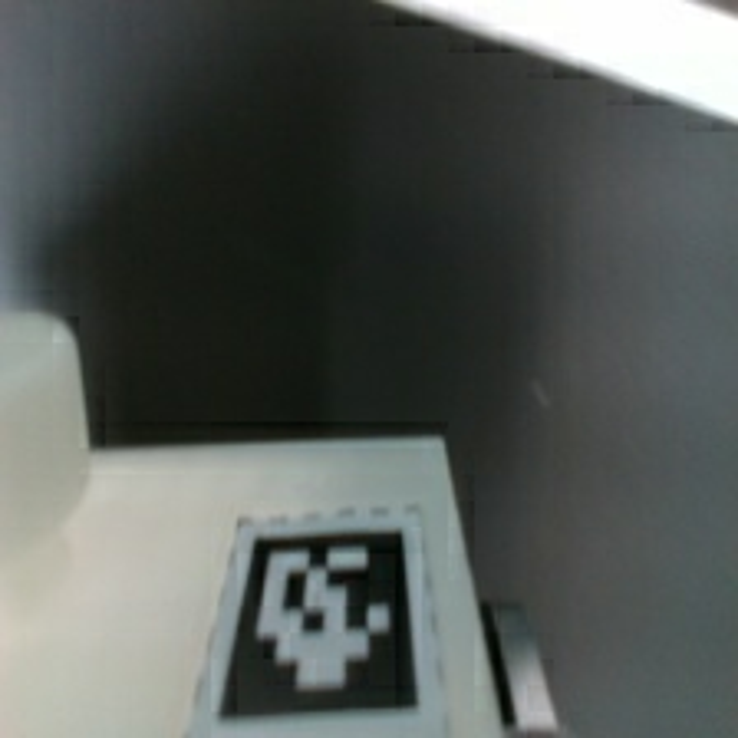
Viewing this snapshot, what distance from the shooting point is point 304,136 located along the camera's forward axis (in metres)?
0.11

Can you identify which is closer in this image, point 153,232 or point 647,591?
point 153,232

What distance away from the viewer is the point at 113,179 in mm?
109

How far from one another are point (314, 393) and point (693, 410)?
8.9 cm

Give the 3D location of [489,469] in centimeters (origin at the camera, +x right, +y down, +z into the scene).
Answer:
(2.7, 1.4, 12.4)

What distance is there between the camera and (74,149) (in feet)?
0.35

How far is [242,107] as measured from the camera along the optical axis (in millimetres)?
107

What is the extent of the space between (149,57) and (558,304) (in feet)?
0.30

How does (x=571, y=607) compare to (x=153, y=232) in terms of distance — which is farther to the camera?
(x=571, y=607)

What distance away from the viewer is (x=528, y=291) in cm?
11.6

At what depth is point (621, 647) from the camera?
0.14 meters

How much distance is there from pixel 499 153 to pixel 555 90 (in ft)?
0.04

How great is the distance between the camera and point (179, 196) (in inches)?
4.34

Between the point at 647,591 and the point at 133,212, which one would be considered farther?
the point at 647,591

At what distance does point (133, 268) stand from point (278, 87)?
39mm

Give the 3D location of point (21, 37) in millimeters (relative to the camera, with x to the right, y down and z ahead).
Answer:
(-71, -37, 104)

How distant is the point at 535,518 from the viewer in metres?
0.13

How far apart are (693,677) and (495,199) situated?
92 mm

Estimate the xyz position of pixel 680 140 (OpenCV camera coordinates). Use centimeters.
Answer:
(6.6, -2.7, 11.2)

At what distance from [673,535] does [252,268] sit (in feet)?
0.35

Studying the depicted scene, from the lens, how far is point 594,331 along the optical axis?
0.389ft
